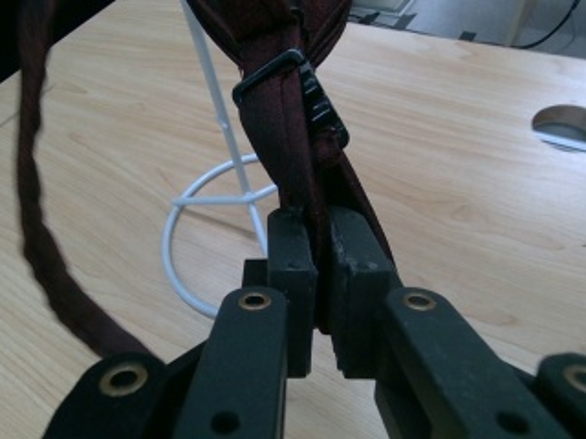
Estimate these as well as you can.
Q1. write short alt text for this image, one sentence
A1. A black robot gripper pinching a dark red strap with a plastic buckle above a light wood table.

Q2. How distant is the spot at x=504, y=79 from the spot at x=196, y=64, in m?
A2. It's about 0.280m.

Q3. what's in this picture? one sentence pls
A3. A wrist-camera view of a black two-jaw gripper holding dark maroon fabric straps, with a white wire stand behind it on a wood-grain table.

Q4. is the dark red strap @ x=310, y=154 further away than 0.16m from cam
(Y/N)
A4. N

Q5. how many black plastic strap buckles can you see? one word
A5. One

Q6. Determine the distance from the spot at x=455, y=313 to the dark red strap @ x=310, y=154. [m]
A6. Roughly 0.049m.

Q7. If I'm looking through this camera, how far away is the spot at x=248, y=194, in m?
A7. It's about 0.250m away.

